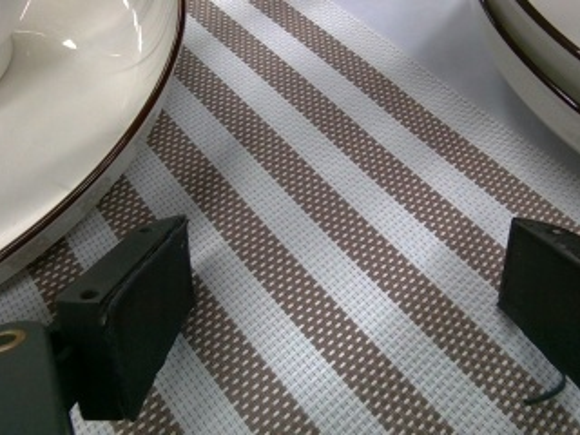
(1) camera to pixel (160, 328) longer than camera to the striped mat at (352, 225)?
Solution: No
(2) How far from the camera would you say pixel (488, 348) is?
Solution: Roughly 93mm
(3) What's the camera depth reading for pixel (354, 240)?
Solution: Roughly 108mm
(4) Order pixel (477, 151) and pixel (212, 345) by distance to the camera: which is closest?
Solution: Pixel (212, 345)
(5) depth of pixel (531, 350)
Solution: Roughly 92mm
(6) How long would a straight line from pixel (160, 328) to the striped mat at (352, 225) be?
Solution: Roughly 58mm
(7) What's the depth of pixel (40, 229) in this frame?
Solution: Roughly 78mm
